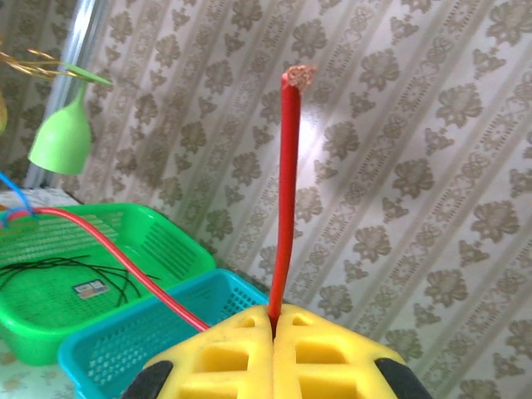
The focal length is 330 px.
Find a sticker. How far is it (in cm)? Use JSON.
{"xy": [87, 290], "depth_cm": 56.4}
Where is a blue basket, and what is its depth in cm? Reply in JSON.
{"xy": [102, 357], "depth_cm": 40.7}
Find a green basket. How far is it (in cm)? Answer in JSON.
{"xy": [45, 303], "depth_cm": 50.3}
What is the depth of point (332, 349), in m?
0.072
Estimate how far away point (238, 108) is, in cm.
65.4
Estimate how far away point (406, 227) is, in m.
0.564
